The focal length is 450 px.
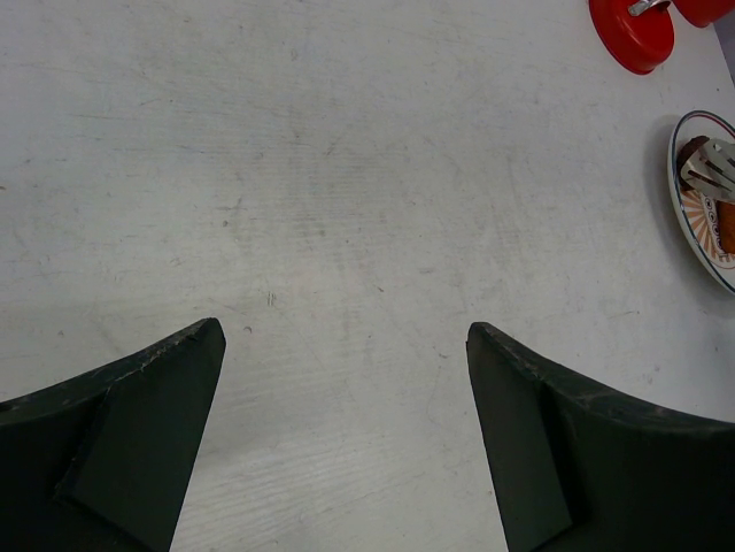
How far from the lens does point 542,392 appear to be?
0.286 feet

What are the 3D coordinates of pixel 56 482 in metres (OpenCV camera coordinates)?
(-0.047, 0.032, 0.070)

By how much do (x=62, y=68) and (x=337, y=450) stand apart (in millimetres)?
230

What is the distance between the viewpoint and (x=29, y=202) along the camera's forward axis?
19.4cm

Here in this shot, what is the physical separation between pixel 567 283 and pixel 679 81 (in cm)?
34.3

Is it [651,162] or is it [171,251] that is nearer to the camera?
[171,251]

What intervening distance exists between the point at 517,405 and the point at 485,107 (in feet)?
0.97

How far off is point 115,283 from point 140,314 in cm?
1.8

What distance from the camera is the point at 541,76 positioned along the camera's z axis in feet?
1.26

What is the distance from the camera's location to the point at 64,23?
0.22m

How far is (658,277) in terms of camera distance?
0.40 m

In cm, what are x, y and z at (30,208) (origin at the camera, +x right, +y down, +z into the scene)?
(-14.3, -3.1, 19.4)

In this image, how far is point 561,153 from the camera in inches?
14.70

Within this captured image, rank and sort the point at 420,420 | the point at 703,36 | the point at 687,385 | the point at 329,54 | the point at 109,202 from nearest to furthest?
1. the point at 109,202
2. the point at 420,420
3. the point at 329,54
4. the point at 687,385
5. the point at 703,36

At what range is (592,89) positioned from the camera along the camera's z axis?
0.42 metres

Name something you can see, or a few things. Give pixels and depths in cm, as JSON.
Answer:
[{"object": "tabletop", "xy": [345, 173], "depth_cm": 27.2}]

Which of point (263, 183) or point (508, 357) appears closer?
point (508, 357)

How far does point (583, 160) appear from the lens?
38.7 cm
